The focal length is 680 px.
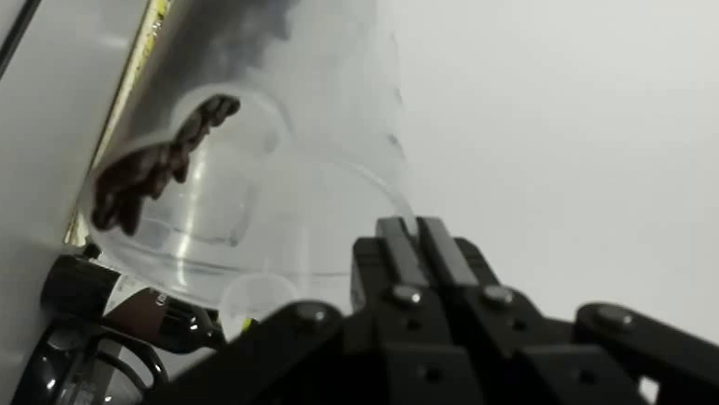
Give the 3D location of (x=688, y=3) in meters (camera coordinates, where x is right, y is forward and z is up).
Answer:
(0.535, 1.178, 0.329)

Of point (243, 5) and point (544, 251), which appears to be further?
point (544, 251)

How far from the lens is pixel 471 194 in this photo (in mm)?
1220

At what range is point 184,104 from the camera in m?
0.16

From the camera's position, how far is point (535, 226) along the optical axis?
1.23 meters

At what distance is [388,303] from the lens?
12.9 centimetres

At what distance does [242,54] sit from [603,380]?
4.23 inches

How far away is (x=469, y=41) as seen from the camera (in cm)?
118.1

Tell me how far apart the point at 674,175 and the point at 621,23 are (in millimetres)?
273

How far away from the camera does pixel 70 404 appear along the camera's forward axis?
3.831 ft

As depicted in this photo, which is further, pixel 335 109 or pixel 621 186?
pixel 621 186

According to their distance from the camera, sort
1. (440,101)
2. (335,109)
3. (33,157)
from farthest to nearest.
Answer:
(440,101) → (33,157) → (335,109)

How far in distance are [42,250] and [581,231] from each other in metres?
0.88

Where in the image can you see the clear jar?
[283,38]

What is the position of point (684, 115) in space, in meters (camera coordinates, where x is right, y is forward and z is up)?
(0.539, 1.204, 0.148)

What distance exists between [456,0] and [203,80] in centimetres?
108.0

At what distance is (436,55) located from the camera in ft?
3.88

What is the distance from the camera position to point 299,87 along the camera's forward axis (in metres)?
0.16
